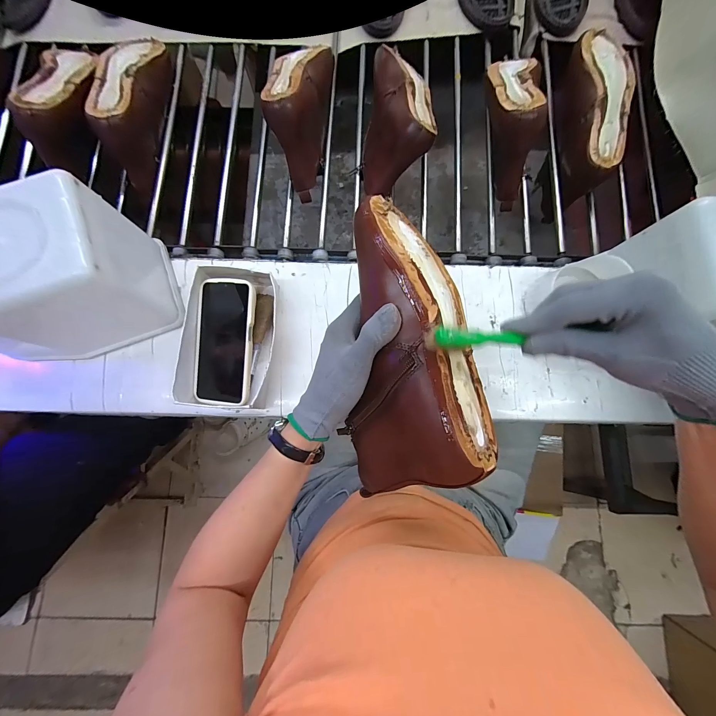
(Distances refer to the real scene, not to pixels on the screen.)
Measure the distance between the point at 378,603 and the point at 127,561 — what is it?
5.311 feet

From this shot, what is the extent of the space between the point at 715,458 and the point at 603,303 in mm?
147

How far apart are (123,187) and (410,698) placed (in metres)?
0.751

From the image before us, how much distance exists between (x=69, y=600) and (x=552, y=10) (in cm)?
224.1

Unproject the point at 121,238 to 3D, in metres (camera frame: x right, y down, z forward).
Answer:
(-0.290, -0.147, 0.373)

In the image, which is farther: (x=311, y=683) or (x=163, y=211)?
(x=163, y=211)

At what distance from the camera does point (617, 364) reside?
0.206 meters

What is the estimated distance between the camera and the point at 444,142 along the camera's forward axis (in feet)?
2.285

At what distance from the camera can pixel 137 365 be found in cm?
44.5

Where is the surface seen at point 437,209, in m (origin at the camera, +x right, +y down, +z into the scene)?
(0.186, -0.344, 0.706)

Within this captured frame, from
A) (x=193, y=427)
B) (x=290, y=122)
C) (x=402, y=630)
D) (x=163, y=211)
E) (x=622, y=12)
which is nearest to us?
(x=402, y=630)

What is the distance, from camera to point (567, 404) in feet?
1.436

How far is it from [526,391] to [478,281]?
0.178 metres

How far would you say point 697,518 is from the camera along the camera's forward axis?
252 millimetres

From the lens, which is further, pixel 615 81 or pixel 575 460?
pixel 575 460

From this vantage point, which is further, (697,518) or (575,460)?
(575,460)

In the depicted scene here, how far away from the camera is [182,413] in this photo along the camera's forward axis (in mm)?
433

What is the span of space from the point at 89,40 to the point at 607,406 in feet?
3.697

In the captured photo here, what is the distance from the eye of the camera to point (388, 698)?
0.148m

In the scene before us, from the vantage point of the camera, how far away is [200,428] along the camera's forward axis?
120.1 cm

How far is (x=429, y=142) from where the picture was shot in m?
0.444

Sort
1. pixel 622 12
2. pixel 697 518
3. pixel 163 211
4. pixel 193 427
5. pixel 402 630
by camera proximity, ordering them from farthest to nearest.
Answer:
pixel 193 427, pixel 622 12, pixel 163 211, pixel 697 518, pixel 402 630

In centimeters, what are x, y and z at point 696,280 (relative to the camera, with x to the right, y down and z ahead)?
(35.5, -8.1, 31.9)
